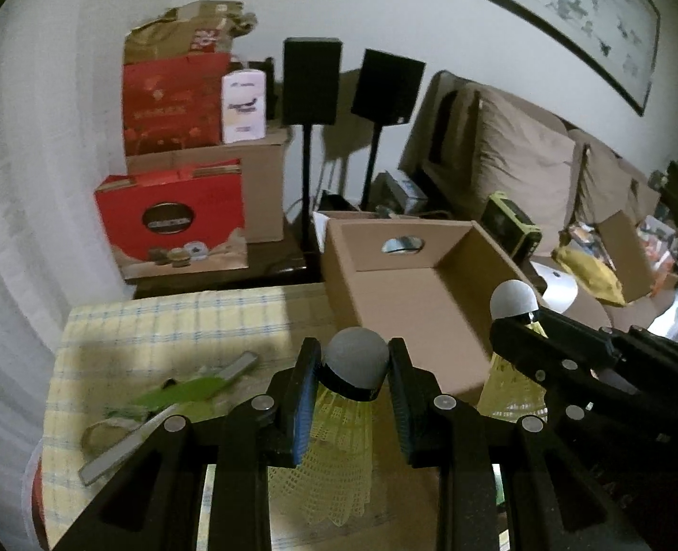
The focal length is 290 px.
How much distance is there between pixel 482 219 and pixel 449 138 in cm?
44.3

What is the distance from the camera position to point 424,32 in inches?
28.14

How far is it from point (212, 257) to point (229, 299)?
0.295 metres

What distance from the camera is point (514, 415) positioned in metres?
0.121

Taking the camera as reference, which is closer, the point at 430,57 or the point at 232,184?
the point at 232,184

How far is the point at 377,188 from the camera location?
1.114 metres

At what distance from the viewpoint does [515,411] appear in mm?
121

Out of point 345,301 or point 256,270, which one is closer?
point 345,301

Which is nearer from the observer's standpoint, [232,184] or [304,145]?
[232,184]

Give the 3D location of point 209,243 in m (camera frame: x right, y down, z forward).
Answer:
(-0.277, -0.067, 0.582)

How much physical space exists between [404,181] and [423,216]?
169 mm

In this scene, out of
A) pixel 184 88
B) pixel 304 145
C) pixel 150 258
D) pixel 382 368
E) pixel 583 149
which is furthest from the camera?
pixel 583 149

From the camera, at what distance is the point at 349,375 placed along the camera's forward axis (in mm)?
102

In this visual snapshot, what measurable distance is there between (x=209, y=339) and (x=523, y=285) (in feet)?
1.024

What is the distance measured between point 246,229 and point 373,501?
2.062 ft

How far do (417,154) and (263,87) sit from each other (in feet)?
2.256

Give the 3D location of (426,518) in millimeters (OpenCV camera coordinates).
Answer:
(75, 218, 188)

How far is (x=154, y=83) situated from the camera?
403 mm

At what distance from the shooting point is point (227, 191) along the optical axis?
1.694 feet

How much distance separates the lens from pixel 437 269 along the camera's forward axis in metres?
0.453

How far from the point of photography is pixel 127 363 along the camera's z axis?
0.265m

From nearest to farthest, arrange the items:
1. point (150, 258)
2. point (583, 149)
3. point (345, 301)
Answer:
point (345, 301), point (150, 258), point (583, 149)

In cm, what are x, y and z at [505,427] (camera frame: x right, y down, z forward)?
(4.7, 4.4, 6.6)
